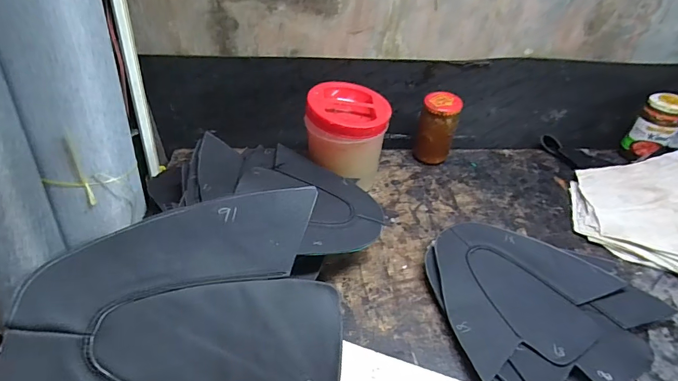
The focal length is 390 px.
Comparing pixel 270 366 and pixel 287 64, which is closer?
pixel 270 366

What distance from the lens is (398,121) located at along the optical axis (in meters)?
0.748

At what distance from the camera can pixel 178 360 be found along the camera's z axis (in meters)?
0.233

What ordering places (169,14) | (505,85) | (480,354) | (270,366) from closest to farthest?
(270,366)
(480,354)
(169,14)
(505,85)

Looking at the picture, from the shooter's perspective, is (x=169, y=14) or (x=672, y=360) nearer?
(x=672, y=360)

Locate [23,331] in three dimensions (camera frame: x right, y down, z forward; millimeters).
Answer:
(-178, 79, 206)

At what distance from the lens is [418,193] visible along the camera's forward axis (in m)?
0.643

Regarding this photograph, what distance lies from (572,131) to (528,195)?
0.234 meters

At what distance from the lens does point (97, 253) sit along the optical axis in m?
0.236

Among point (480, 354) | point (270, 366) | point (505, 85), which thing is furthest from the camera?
point (505, 85)

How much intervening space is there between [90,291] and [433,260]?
1.256 feet

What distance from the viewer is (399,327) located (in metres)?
0.454

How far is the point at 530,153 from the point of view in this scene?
740 mm

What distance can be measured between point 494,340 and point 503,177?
0.333 metres

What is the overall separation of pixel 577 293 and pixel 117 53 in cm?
68.5

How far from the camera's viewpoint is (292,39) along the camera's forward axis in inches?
25.64

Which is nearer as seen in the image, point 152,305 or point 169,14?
point 152,305

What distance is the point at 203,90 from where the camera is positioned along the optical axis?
700 millimetres

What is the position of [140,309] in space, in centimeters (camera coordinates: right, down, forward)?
(-12.8, 7.6, 23.9)

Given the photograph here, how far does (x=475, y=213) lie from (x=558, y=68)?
304 millimetres

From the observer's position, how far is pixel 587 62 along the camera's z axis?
68.2 centimetres

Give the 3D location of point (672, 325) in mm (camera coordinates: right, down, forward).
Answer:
(391, 160, 479)

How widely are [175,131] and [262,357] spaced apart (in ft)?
2.036
